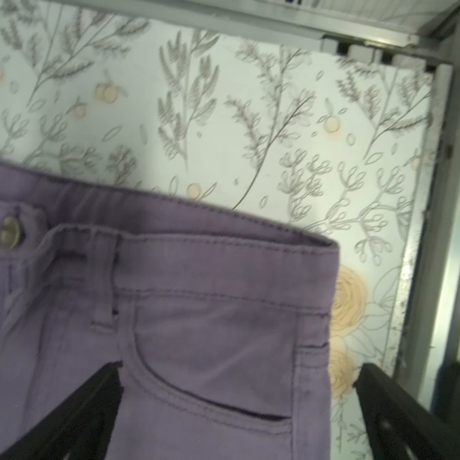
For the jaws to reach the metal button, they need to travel 13.1 centimeters to the left, 2.2 centimeters up and 6.5 centimeters forward.
